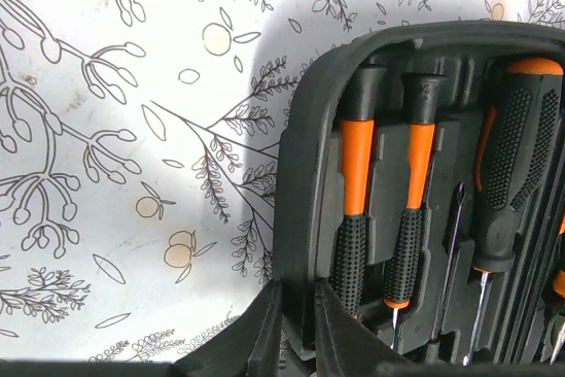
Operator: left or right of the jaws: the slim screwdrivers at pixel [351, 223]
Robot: Right
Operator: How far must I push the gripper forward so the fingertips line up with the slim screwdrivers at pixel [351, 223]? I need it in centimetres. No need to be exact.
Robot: About 1cm
